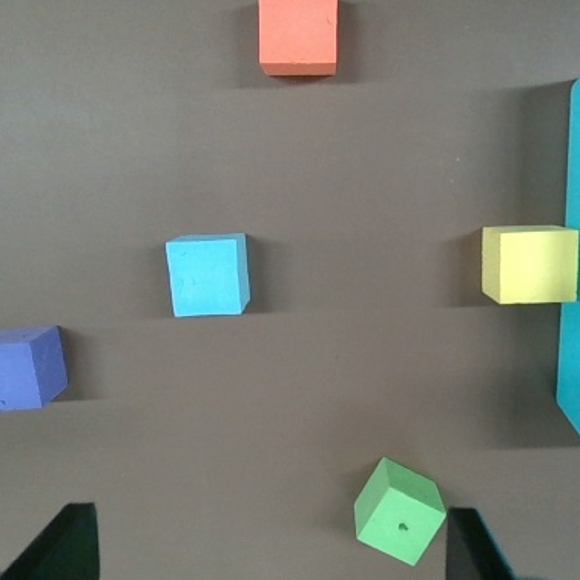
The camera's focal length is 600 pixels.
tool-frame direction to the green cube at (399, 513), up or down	down
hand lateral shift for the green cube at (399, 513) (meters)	0.088 right
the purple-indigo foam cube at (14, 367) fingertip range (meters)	0.419
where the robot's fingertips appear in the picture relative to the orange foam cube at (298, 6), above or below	below
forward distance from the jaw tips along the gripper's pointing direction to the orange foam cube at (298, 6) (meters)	0.311
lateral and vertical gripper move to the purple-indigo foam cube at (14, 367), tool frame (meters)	0.243 left, 0.033 down
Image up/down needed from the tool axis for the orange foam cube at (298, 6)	up
